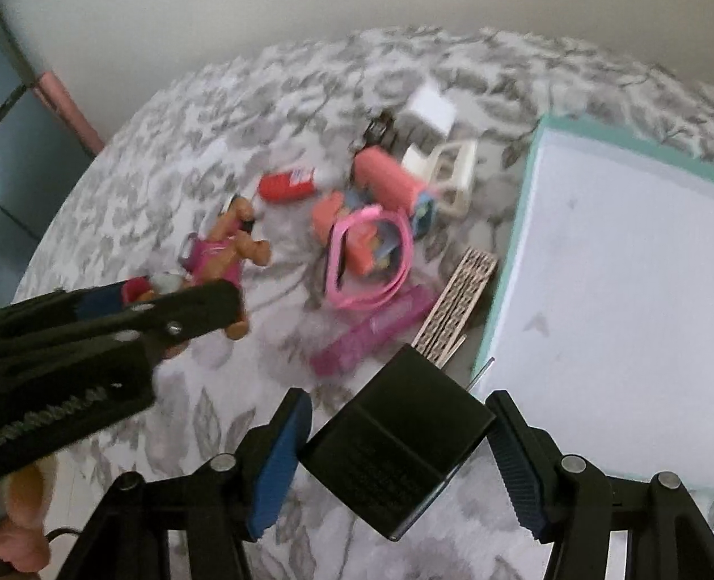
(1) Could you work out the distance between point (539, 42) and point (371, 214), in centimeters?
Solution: 37.6 centimeters.
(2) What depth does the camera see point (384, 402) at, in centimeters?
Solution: 10.0 centimeters.
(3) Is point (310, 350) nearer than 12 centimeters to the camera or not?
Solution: No.
